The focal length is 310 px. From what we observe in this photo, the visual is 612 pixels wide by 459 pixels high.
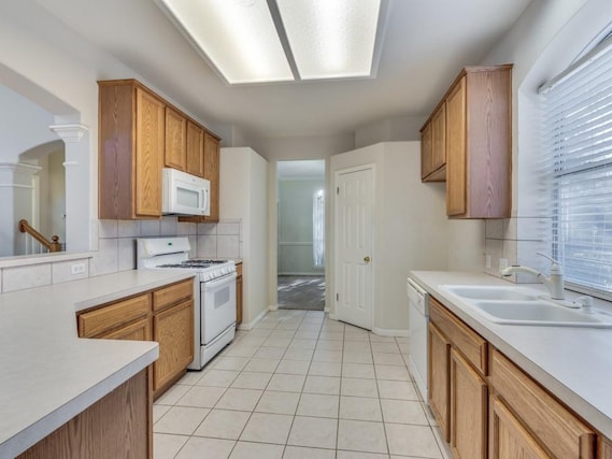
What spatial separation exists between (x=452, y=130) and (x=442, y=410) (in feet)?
6.17

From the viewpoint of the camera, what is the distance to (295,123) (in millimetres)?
3957

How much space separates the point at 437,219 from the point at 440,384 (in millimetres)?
2057

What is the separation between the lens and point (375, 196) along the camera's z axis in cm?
352

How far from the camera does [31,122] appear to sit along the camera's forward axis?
10.6 ft

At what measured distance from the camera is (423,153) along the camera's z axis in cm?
325

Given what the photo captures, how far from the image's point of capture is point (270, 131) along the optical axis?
4316 millimetres

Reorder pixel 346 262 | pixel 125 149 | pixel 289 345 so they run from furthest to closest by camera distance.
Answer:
pixel 346 262 > pixel 289 345 > pixel 125 149

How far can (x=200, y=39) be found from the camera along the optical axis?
205 cm

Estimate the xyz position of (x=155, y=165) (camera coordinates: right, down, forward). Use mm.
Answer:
(-1243, -534, 2563)

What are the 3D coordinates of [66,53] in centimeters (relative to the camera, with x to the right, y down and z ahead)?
(-162, -119, 211)

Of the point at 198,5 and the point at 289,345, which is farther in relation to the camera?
the point at 289,345

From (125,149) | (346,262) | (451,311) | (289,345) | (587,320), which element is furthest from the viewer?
(346,262)

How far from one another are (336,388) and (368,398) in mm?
255

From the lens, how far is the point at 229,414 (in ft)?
6.63

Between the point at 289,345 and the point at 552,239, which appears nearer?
the point at 552,239

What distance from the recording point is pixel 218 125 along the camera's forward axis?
4.08m

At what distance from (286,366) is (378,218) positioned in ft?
6.03

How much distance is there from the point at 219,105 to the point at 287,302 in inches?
123

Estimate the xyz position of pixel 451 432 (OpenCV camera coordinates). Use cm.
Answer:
(74, 103, 154)

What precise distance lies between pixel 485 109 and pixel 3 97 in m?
4.55

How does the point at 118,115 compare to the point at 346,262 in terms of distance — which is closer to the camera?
the point at 118,115

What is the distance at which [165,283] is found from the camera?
223cm
